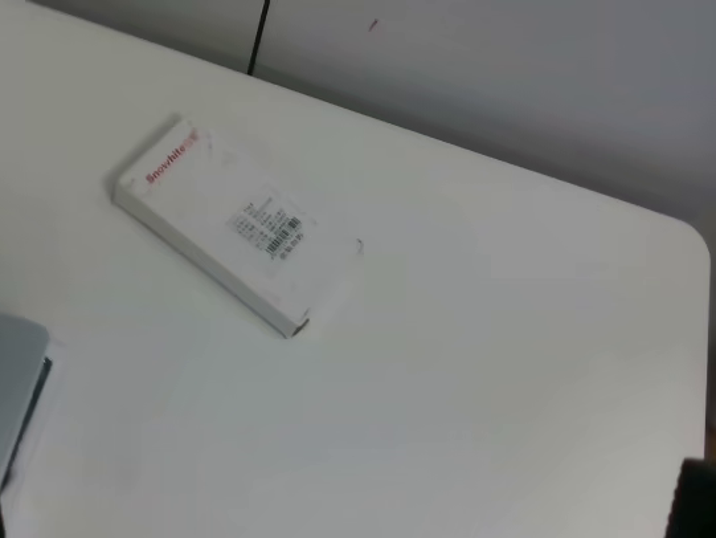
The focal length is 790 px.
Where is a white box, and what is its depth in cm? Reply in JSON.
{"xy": [193, 188], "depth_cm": 51.8}
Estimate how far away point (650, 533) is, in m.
0.551
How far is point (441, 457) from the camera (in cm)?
53.1
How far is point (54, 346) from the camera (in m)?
0.482
